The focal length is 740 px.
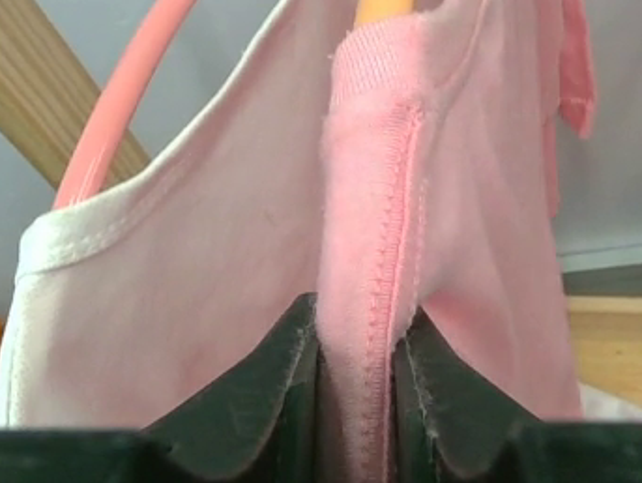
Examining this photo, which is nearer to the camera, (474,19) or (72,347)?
(474,19)

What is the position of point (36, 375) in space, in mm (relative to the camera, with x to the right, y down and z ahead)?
(-71, 33, 189)

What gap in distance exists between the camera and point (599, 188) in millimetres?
633

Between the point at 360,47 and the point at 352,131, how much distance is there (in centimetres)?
1.8

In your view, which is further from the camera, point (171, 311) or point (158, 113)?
point (158, 113)

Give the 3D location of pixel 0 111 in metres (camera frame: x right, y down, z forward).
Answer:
(-0.124, -0.051, 0.290)

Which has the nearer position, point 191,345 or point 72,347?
point 72,347

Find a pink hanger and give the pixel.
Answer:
(161, 14)

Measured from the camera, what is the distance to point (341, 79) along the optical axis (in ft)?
0.45

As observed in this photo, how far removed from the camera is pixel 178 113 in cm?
58.9

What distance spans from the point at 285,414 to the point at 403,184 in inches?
2.05

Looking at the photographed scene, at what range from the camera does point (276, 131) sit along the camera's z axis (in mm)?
243

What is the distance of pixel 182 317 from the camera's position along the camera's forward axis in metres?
0.22

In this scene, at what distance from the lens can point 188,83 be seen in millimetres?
563

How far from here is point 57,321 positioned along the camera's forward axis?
19.2 centimetres

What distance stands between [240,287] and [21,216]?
0.52 metres

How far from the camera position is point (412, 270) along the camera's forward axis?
0.12m

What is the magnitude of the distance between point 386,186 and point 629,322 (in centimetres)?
54.5
